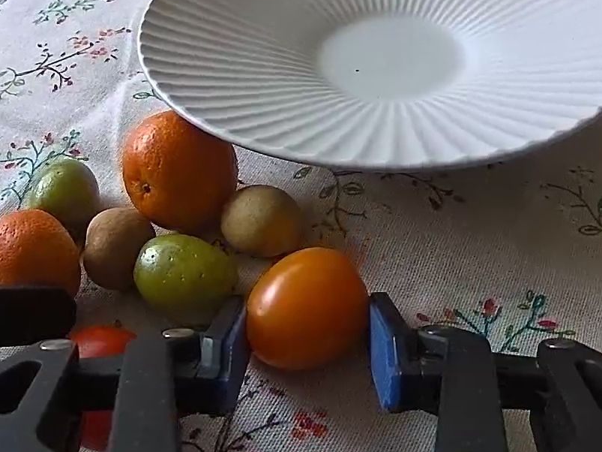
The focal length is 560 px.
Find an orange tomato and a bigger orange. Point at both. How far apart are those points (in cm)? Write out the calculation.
Orange tomato: pixel (309, 305), depth ≈ 12.8 cm
Bigger orange: pixel (180, 173), depth ≈ 17.6 cm
Gap across the image ≈ 5.2 cm
Depth gap = 17.6 - 12.8 = 4.8 cm
Straight-line distance = √(gap across the image² + depth gap²) = √(5.2² + 4.8²) = 7.1 cm
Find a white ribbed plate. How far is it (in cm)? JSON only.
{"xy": [421, 34], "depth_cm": 25.5}
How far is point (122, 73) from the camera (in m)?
0.271
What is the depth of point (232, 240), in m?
0.180
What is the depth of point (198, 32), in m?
0.234
